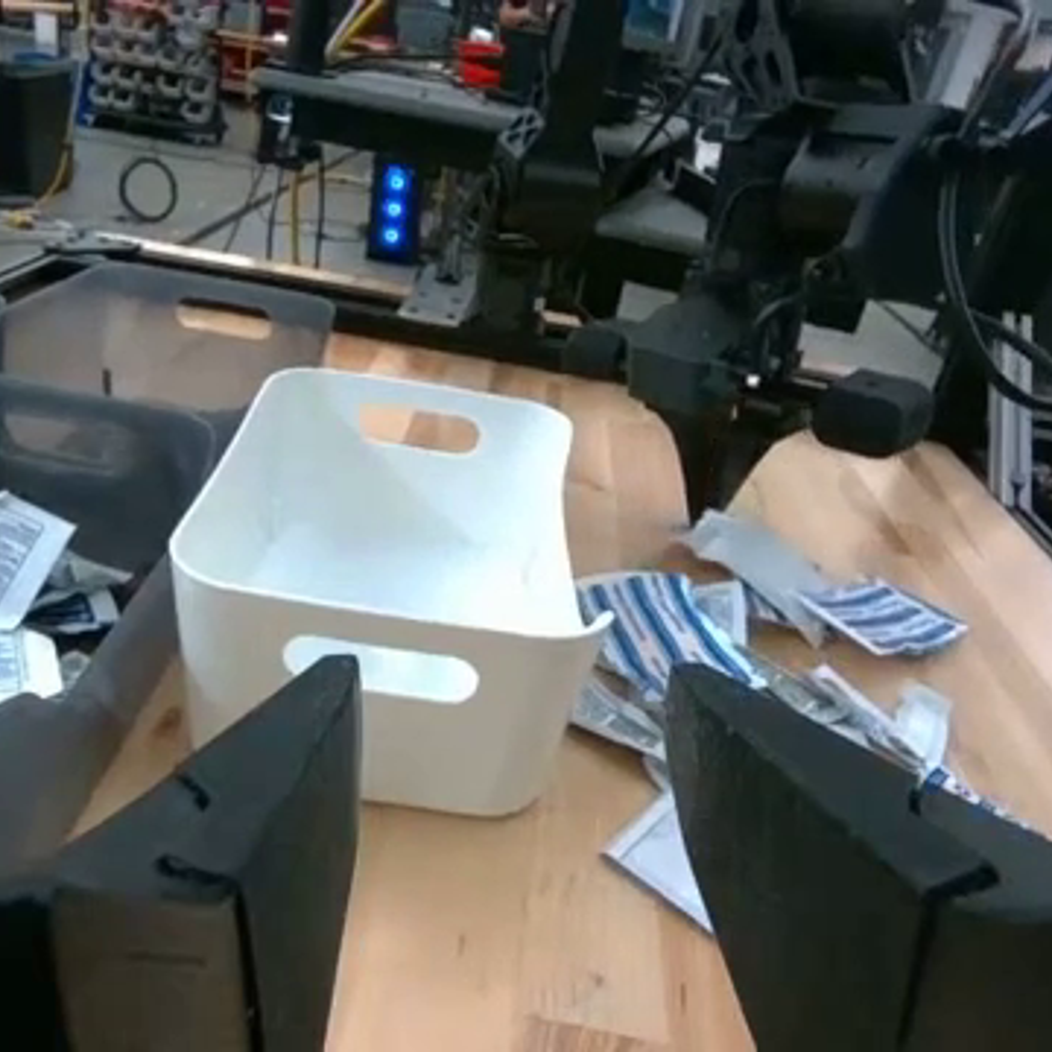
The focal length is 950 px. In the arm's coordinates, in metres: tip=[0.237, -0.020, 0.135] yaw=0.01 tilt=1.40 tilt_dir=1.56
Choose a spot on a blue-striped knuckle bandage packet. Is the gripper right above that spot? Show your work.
Blue-striped knuckle bandage packet: at (658, 638)
Where the gripper would land: below the image
Offset right in the image ≈ 0.107 m
Offset up in the image ≈ 0.249 m
Image right, in the arm's axes = (cos(yaw), sin(yaw)) = (cos(0.01), sin(0.01)) = (1.000, 0.010)
Image up, in the arm's axes = (-sin(yaw), cos(yaw)) = (-0.010, 1.000)
Move = offset right × image right + offset up × image up = 0.107 × (1.000, 0.010) + 0.249 × (-0.010, 1.000) = (0.105, 0.250) m
Goal = tip + move = (0.237, -0.020) + (0.105, 0.250) = (0.342, 0.230) m
Length of the move = √(0.105² + 0.250²) = 0.271 m
Lined up (within 0.02 m)? 0.271 ≥ 0.02, so no
